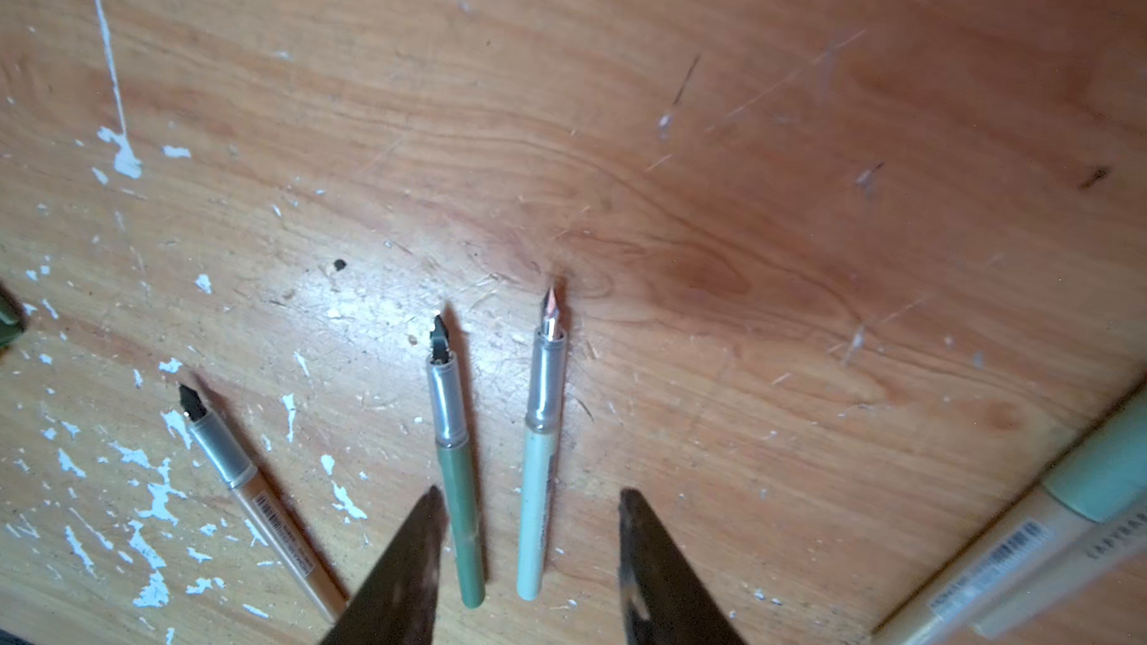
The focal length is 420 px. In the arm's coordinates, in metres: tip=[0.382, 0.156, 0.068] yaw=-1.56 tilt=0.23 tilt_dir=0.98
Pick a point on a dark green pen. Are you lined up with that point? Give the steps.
Dark green pen: at (453, 446)
Going straight down, the gripper lands at: (551, 397)
Error right in the image: about -0.033 m
Error up in the image: about -0.022 m
Image right, in the arm's axes = (cos(yaw), sin(yaw)) = (cos(-1.56), sin(-1.56)) = (0.011, -1.000)
Image up, in the arm's axes = (-sin(yaw), cos(yaw)) = (1.000, 0.011)
Move = error right * image right + error up * image up = -0.033 * (0.011, -1.000) + (-0.022) * (1.000, 0.011) = (-0.022, 0.033) m
New position = tip + move = (0.382, 0.156) + (-0.022, 0.033) = (0.360, 0.189) m
Distance to move = sqrt((-0.022)^2 + 0.033^2) = 0.040 m
Lined up (within 0.02 m)? 0.040 >= 0.02, so no
